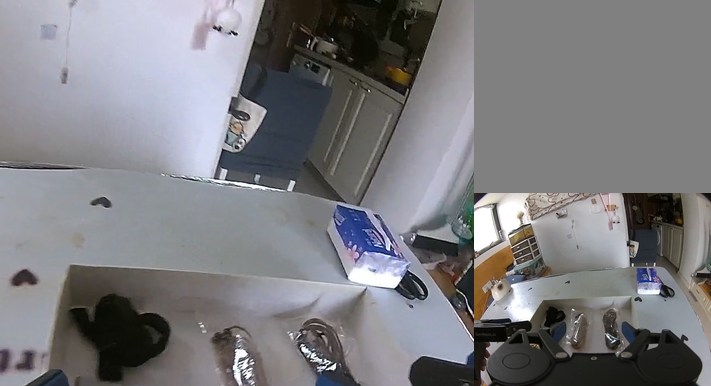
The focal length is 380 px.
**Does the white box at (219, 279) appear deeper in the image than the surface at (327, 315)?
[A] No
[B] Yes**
A

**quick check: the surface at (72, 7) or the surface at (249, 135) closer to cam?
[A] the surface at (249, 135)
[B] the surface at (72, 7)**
B

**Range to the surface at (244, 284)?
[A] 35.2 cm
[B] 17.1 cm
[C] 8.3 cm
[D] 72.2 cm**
A

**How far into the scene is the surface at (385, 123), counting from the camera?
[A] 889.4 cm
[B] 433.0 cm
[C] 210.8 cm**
C

